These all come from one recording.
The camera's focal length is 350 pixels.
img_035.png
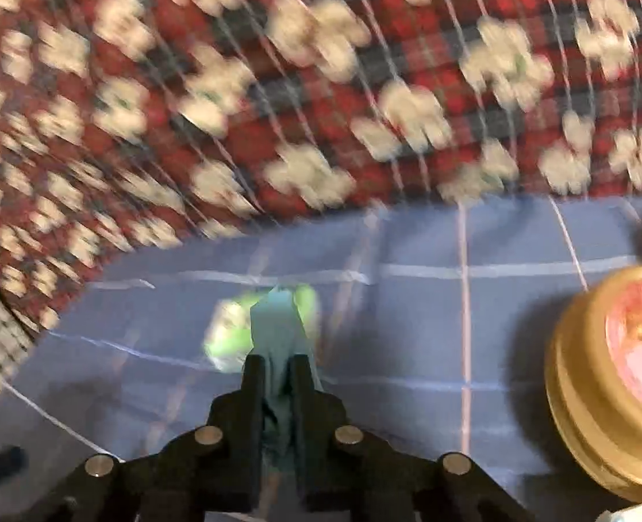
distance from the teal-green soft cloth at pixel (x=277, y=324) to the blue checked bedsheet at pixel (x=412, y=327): 12.0 centimeters
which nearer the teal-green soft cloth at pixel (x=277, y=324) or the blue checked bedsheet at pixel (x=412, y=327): the teal-green soft cloth
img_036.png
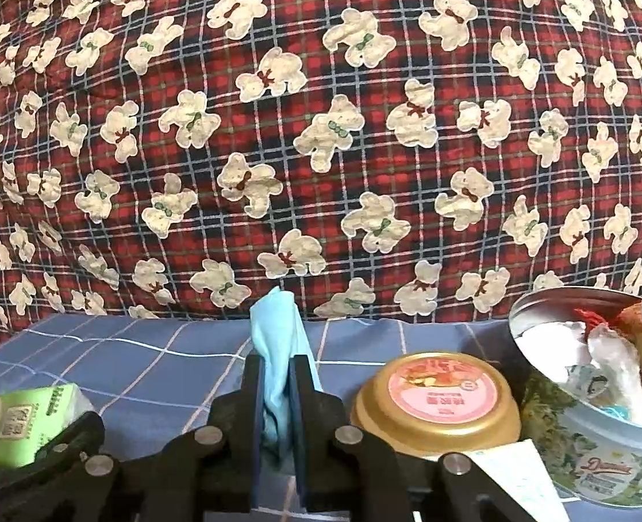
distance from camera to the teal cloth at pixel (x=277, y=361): 11.5 centimeters
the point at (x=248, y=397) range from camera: 9.0 centimeters
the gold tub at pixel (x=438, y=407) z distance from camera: 19.6 centimeters
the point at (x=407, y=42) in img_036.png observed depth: 32.6 centimeters
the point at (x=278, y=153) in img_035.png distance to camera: 30.7 centimeters
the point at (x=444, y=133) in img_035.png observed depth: 26.6 centimeters
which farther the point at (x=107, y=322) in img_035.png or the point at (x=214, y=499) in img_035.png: the point at (x=107, y=322) in img_035.png
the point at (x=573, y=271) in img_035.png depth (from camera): 20.4 centimeters
